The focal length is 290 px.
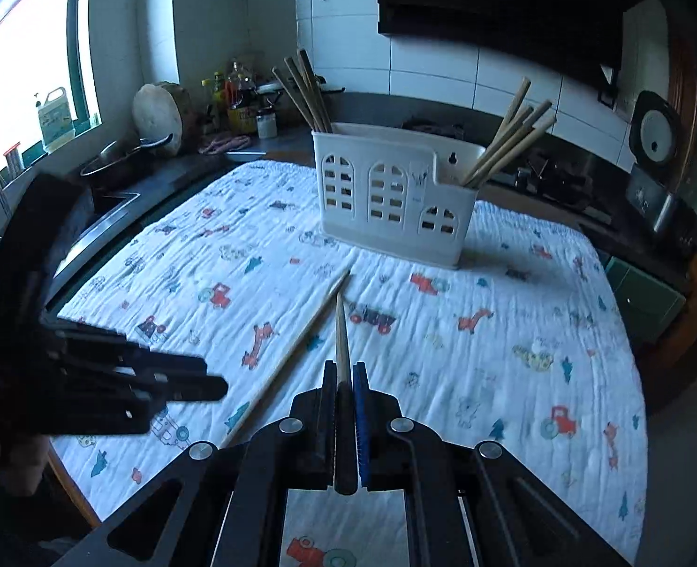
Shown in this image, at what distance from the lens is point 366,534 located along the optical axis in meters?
0.138

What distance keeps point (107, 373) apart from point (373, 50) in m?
1.228

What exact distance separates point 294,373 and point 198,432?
0.322 feet

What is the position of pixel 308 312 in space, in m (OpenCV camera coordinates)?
(-0.039, 0.029, 0.285)

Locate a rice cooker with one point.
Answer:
(656, 138)

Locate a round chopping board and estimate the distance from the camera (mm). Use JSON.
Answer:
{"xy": [161, 115], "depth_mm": 683}

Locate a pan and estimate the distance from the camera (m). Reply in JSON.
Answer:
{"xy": [121, 159], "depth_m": 0.620}

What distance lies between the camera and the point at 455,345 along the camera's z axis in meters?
0.255

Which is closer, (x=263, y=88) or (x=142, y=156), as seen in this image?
(x=142, y=156)

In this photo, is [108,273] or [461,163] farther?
[108,273]

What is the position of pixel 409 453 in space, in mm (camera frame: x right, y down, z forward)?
(17, 46, 68)

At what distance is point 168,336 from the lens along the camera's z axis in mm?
258

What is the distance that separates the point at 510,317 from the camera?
11.02 inches

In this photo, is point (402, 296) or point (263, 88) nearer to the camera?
point (402, 296)

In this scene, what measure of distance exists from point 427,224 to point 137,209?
2.173 feet

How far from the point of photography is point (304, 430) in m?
0.077

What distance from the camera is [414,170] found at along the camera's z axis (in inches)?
10.81

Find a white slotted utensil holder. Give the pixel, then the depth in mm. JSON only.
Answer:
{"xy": [393, 199], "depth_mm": 307}

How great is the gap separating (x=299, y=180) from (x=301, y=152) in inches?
7.99

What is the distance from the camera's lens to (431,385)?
0.226 metres

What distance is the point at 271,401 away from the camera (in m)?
0.214
